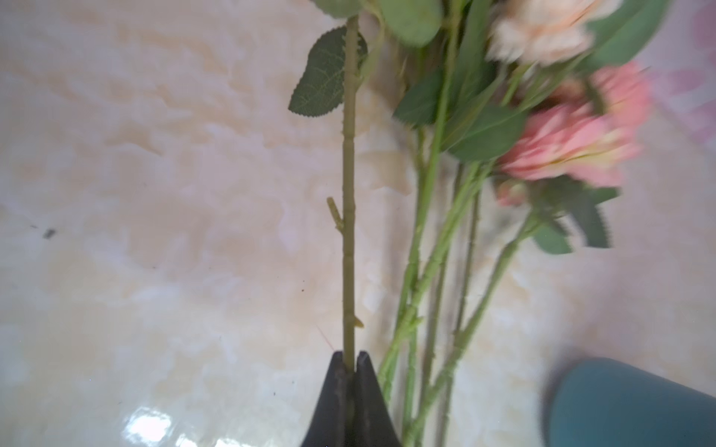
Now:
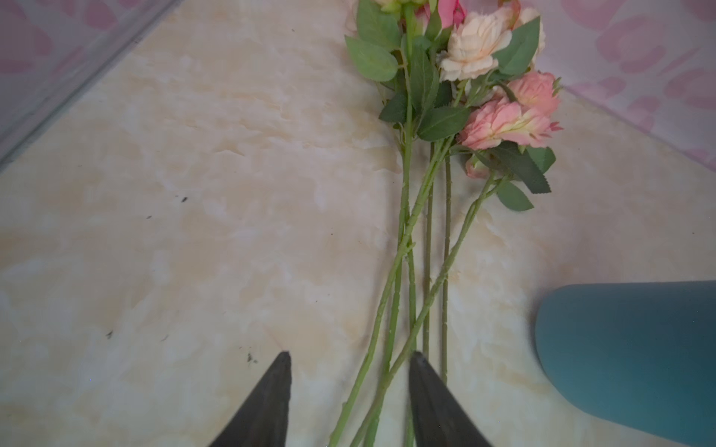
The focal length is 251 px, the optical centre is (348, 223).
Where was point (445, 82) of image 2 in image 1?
[494, 61]
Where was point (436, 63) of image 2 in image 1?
[487, 24]
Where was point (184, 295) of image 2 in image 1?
[54, 399]
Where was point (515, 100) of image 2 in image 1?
[603, 112]
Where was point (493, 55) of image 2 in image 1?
[586, 26]
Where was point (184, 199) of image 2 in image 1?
[48, 233]
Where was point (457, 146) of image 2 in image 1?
[497, 169]
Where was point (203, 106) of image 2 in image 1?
[85, 54]
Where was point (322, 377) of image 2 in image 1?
out of view
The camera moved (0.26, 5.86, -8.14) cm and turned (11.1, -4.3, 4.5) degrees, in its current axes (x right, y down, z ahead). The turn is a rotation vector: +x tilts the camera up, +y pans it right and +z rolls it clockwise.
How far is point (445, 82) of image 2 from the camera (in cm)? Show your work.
Match in image 1: (494, 61)
Lens distortion: small, but non-square pixels can throw off triangulation
Estimated depth ≈ 24.8 cm
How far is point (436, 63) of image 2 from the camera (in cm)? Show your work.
Match in image 1: (487, 24)
Lens distortion: small, but non-square pixels can throw off triangulation
Estimated depth ≈ 24.5 cm
